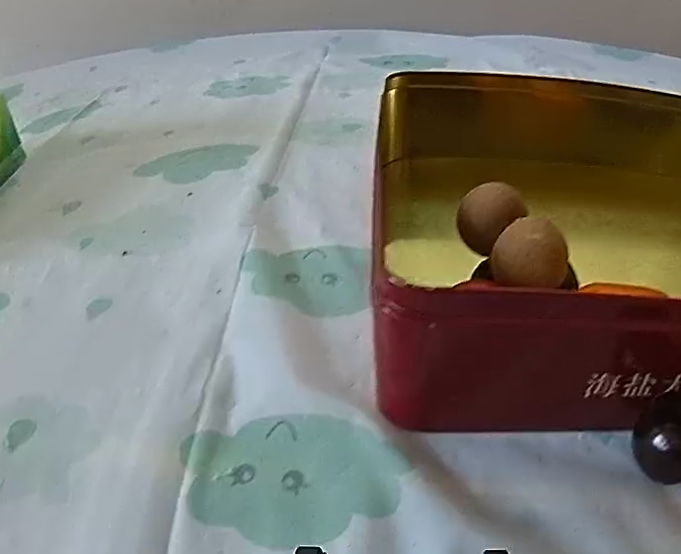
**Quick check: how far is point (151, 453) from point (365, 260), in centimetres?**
11.5cm

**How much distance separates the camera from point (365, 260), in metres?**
0.245m from the camera.

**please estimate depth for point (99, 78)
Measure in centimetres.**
50.2cm from the camera.

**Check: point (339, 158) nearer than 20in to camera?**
yep

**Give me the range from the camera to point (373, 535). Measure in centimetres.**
I'd say 14.6cm.

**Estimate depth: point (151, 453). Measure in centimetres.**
Looks like 17.3cm.

